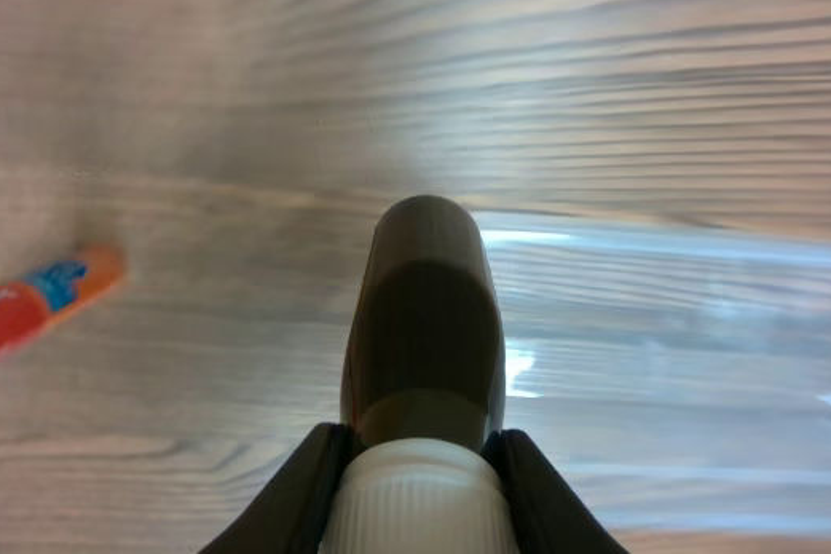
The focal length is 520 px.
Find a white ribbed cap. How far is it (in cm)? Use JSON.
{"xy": [407, 522], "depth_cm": 6.5}
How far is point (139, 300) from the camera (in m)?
0.290
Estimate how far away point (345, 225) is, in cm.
28.6
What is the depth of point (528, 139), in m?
0.280
